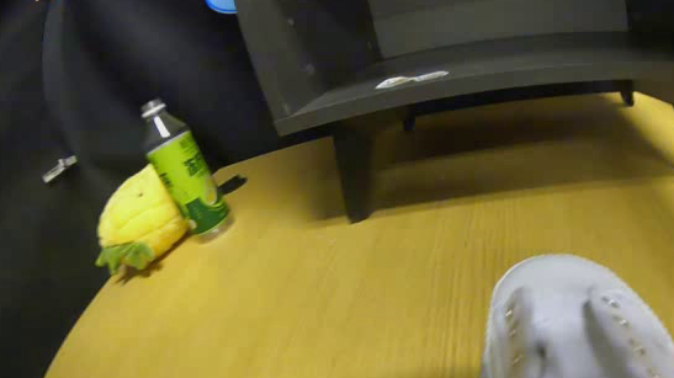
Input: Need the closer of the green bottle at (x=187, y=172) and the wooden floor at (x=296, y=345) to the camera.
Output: The wooden floor is closer.
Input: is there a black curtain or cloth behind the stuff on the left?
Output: yes, dark fabric
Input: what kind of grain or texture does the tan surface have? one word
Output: wood
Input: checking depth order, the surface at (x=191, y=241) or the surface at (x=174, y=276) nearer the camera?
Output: The surface at (x=174, y=276) is closer.
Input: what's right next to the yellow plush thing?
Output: a bottle with a green label
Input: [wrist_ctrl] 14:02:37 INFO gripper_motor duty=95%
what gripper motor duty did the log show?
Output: 95%
